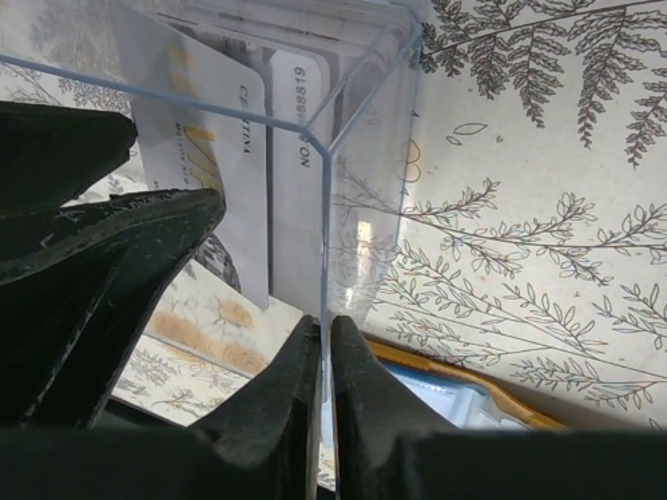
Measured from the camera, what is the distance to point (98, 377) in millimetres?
141

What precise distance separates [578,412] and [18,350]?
19.4 cm

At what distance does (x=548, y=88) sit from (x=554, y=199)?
3.4cm

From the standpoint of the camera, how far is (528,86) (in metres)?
0.145

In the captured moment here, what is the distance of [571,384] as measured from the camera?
213 mm

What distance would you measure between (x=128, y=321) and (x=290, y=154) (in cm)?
5.9

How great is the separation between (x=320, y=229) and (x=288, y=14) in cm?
5.7

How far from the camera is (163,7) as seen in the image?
0.172 metres

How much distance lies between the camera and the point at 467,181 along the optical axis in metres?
0.172

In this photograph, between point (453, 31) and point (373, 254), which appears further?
point (373, 254)

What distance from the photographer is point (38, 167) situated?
154mm

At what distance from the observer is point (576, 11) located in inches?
5.09

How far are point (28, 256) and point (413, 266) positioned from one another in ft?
0.433

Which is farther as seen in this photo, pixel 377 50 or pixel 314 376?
pixel 377 50

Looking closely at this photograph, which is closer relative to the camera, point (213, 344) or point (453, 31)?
point (453, 31)

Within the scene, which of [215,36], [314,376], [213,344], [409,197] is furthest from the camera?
[213,344]

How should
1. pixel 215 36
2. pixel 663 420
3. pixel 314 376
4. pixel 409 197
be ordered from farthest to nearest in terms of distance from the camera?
pixel 663 420 > pixel 409 197 > pixel 215 36 > pixel 314 376

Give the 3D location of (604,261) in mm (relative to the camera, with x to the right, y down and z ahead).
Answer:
(80, 3, 171)

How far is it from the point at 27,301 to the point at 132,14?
0.099 meters

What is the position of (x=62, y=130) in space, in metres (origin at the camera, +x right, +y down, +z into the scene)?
(-0.073, -0.032, 0.154)

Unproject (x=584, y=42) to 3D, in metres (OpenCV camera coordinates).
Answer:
(0.058, -0.048, 0.133)

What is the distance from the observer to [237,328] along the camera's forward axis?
0.284 m

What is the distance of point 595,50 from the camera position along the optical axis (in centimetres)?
13.3
